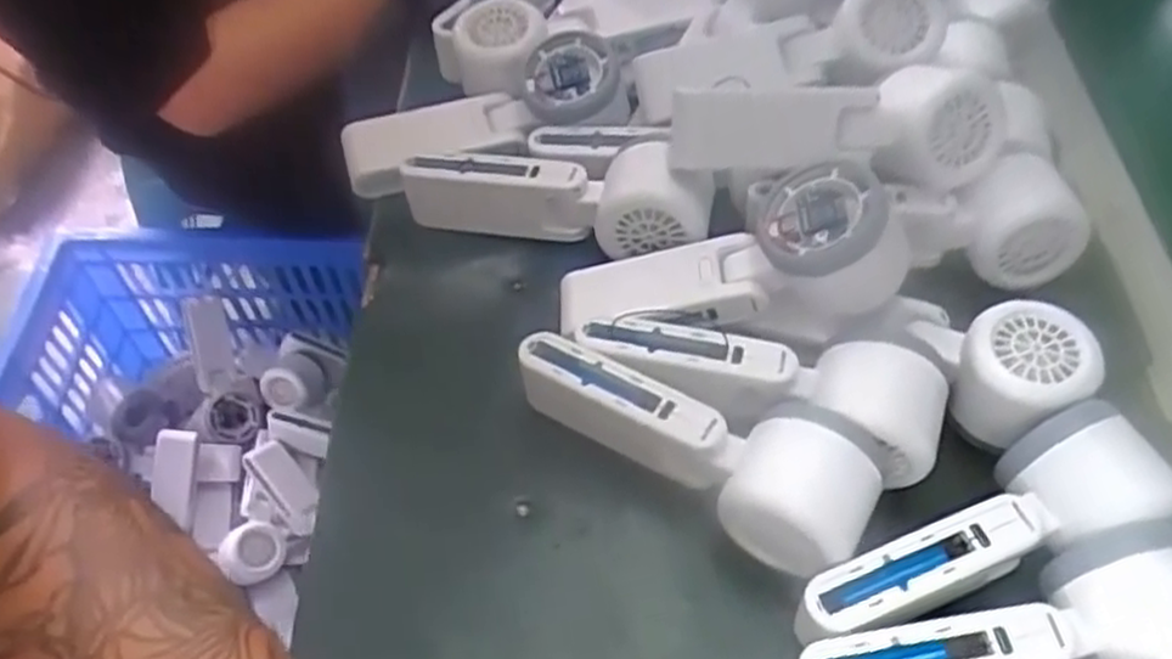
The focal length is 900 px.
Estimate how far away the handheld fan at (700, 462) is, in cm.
40.4
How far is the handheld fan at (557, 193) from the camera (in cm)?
47.7
